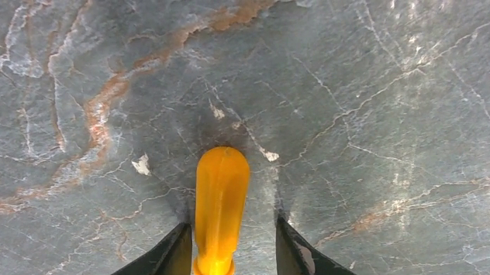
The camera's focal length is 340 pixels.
Prompt: how much to nudge the hand left or right for the screwdriver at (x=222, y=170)
Use centimetres.
Response: 0.3 left

